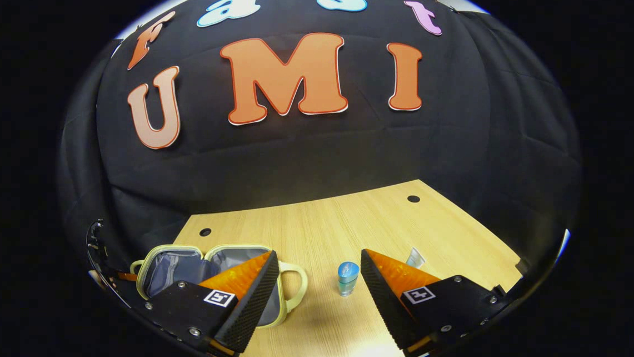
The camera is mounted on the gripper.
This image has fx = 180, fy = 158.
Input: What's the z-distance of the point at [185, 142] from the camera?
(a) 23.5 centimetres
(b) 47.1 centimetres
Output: (b) 47.1 centimetres
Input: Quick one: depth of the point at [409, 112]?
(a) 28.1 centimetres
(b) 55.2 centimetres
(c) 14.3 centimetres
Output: (b) 55.2 centimetres
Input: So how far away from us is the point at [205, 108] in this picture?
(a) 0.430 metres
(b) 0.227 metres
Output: (a) 0.430 metres
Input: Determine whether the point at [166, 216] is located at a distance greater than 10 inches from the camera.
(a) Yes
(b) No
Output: (a) Yes
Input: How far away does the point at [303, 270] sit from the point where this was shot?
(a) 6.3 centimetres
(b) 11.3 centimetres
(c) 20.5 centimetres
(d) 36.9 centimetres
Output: (d) 36.9 centimetres
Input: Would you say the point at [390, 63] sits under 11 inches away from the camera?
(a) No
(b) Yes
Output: (a) No
